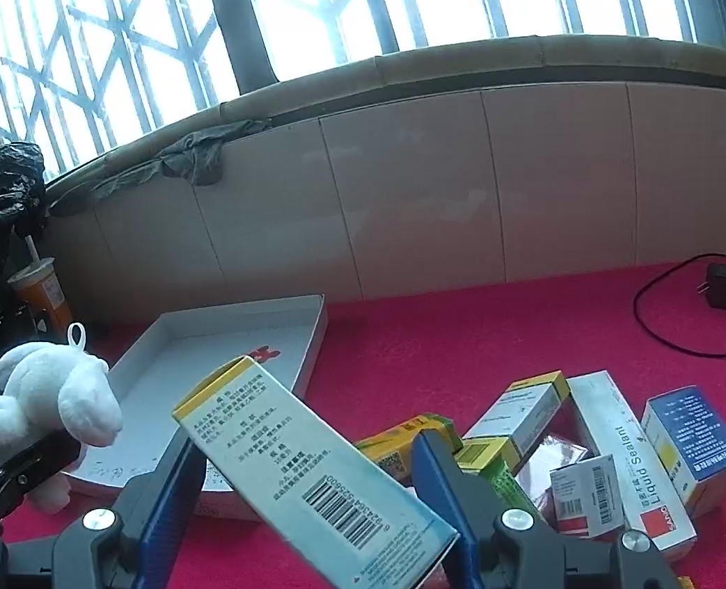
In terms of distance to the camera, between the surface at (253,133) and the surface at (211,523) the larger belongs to the surface at (253,133).
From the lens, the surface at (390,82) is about four hundred ninety-eight millimetres away.
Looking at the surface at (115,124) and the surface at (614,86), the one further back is the surface at (115,124).
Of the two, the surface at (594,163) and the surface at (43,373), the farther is the surface at (594,163).
